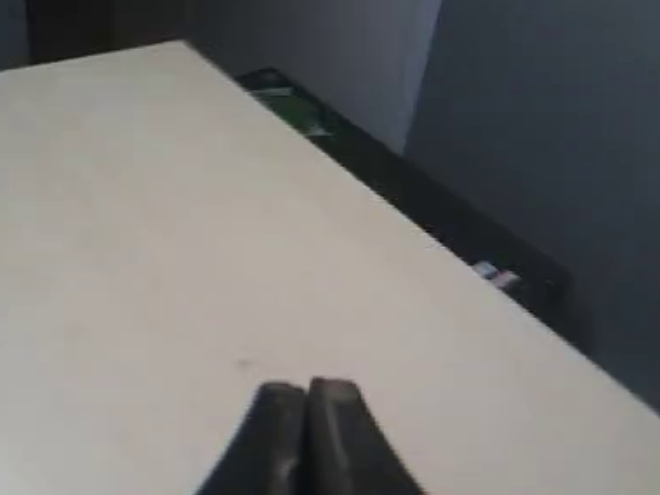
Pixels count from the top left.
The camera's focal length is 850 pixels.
Operator: Give the range difference of pixel (x=240, y=37) relative to pixel (x=334, y=2). Round it.
Robot: 25 cm.
Operator: What distance is pixel (x=249, y=33) from the camera at? Round it.
Robot: 140 cm.
Operator: How much more depth does the dark ledge located at (x=454, y=224) have than pixel (x=322, y=407)? Round it.
Robot: 90 cm.
